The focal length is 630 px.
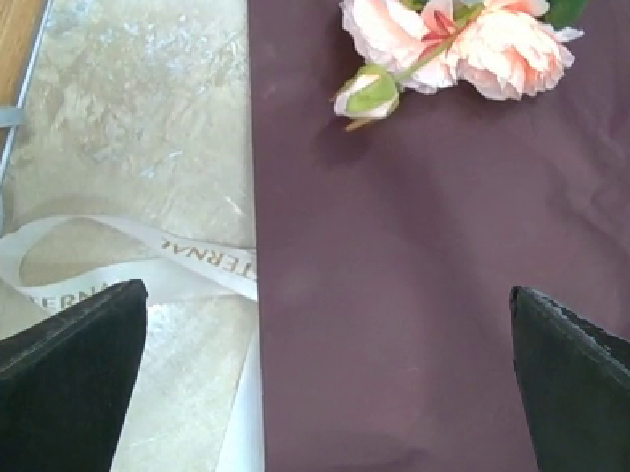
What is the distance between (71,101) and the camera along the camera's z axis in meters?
0.341

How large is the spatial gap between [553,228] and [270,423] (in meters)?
0.189

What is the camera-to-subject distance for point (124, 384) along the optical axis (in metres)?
0.139

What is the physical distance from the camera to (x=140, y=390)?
0.343 metres

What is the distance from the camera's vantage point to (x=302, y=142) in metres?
0.342

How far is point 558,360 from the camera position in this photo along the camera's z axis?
0.113 metres

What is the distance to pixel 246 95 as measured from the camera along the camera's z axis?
34.4 centimetres

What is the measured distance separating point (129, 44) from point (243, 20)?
0.207 feet

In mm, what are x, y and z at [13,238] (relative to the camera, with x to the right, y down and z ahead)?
(-155, 1, 334)

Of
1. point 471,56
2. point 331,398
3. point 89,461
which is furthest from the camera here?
point 331,398

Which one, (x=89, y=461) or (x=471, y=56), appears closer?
(x=89, y=461)

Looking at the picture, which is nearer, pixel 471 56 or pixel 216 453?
pixel 471 56

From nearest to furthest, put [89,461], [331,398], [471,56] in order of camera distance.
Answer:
[89,461] → [471,56] → [331,398]

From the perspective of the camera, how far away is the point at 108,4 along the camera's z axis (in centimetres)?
34.2

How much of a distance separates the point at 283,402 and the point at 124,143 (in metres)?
0.162

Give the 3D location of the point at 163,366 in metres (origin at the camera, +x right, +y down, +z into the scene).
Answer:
(-0.080, 0.069, 0.343)

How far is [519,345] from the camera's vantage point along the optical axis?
13.7cm

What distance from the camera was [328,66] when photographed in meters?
0.344

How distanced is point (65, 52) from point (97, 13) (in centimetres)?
2.7

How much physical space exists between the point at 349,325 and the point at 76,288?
0.143 m

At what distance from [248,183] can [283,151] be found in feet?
0.085

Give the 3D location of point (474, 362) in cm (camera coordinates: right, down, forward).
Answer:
(8.9, 6.9, 34.5)
